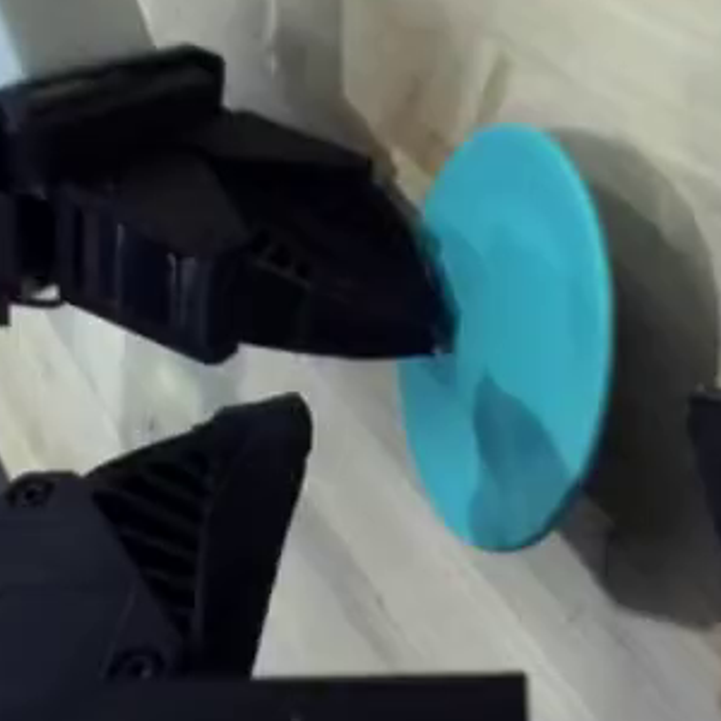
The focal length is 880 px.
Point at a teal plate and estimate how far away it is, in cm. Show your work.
Location: (501, 397)
Edges: (478, 547), (542, 134)
Size in pixels = √((542 − 478)² + (547 − 134)²) = 418 px
Physical size ≈ 11.1 cm
Depth = focal length × physical size / size in pixels = 880 × 11.1 / 418 = 23.4 cm
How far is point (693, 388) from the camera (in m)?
0.22
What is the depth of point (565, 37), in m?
0.24
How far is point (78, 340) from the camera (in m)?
0.47
